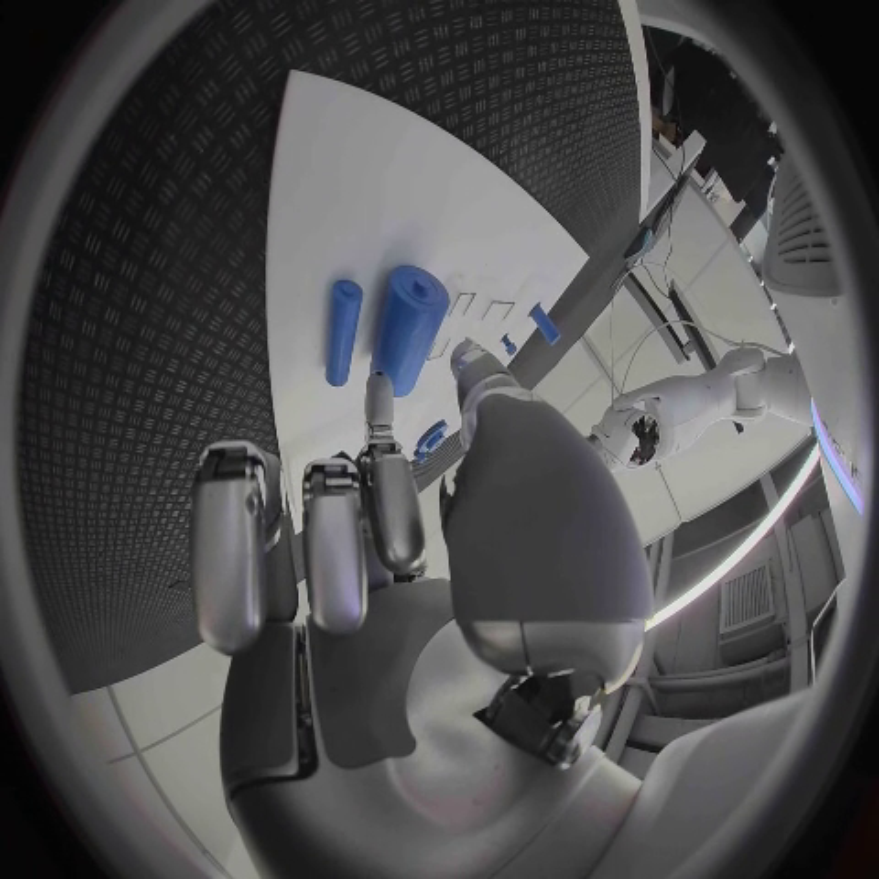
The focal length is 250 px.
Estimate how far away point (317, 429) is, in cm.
17.8
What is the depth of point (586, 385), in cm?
126.6
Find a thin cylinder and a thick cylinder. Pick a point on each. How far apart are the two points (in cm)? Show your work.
Thin cylinder: pixel (343, 328), depth ~ 10.6 cm
Thick cylinder: pixel (409, 325), depth ~ 11.6 cm
Difference across the image ~ 3.0 cm
Depth difference = 11.6 - 10.6 = 1.0 cm
Straight-line distance = sqrt(difference across the image**2 + depth difference**2) = sqrt(3.0**2 + 1.0**2) = 3.2 cm
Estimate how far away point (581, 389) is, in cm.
129.2
